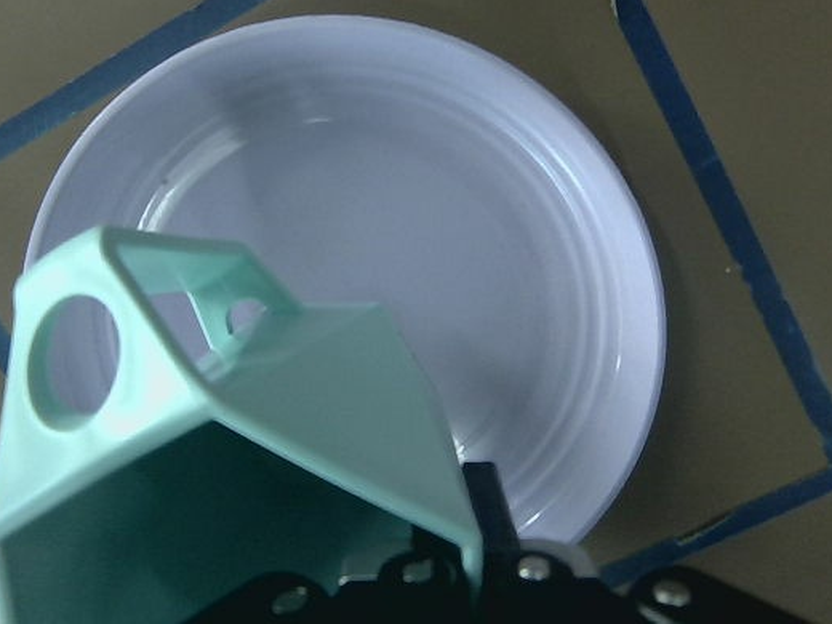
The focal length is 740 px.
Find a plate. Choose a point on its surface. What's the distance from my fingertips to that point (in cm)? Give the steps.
Where the fingertips would meet: at (453, 509), depth ≈ 16.0 cm
Plate: at (394, 167), depth ≈ 24.0 cm
Forward = object depth - fingertip depth = 24.0 - 16.0 = 8.0 cm
Right of the fingertips ≈ -1.3 cm
Down from the fingertips ≈ -8.2 cm
Distance = √(forward² + right² + down²) = √(8.0² + (-1.3)² + (-8.2)²) = 11.5 cm
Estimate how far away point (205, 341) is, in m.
0.246
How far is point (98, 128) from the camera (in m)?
0.220
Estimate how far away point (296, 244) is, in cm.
24.8
